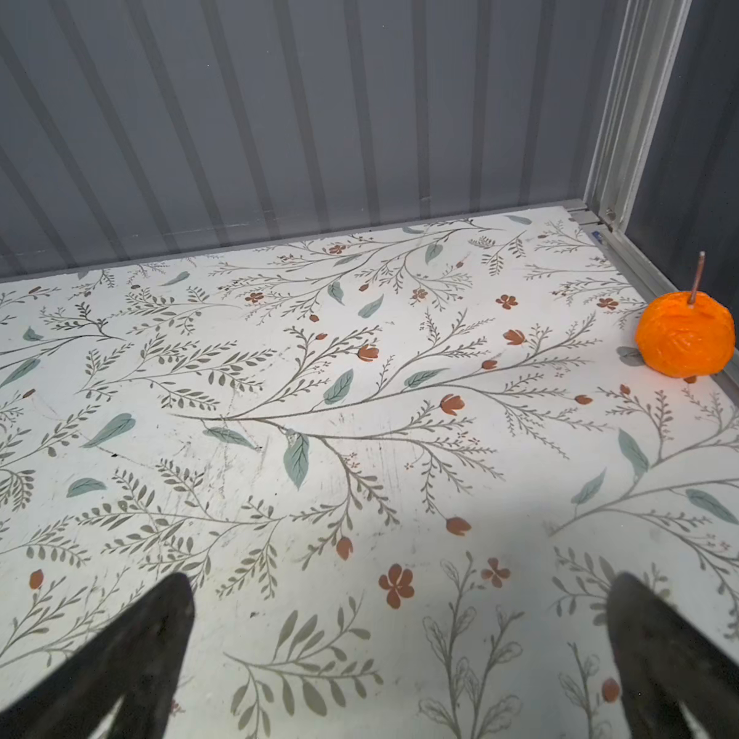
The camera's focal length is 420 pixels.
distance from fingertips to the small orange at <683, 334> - 228 millimetres.
